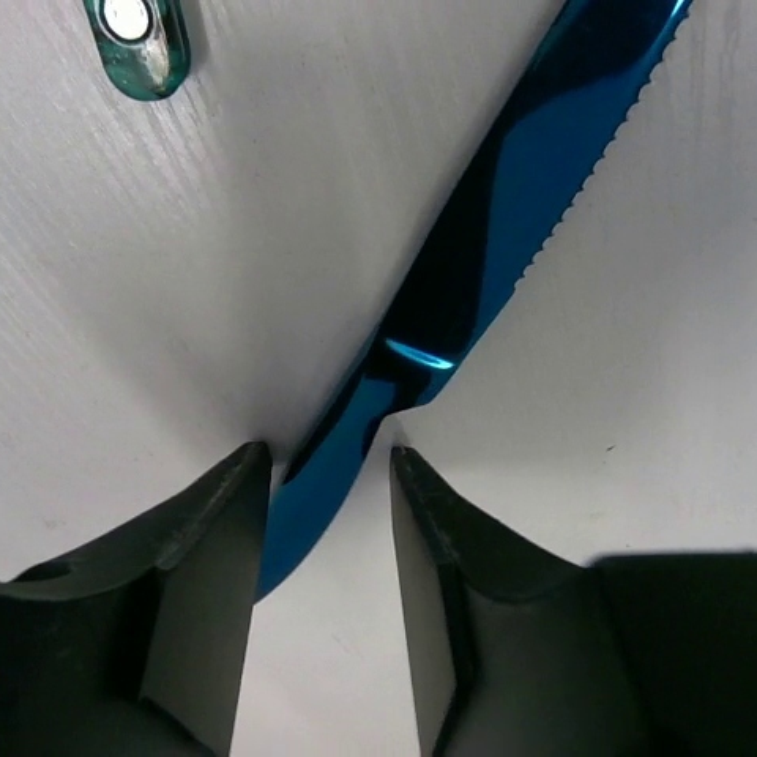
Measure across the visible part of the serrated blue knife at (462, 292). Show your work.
Actual span ≈ 1.9 cm
Opposite edges: (413, 263), (497, 313)
Span in the image = sqrt((497 - 413)^2 + (313 - 263)^2) = 98 px
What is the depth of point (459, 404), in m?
0.136
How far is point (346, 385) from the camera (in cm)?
13.3
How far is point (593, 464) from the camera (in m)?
0.147
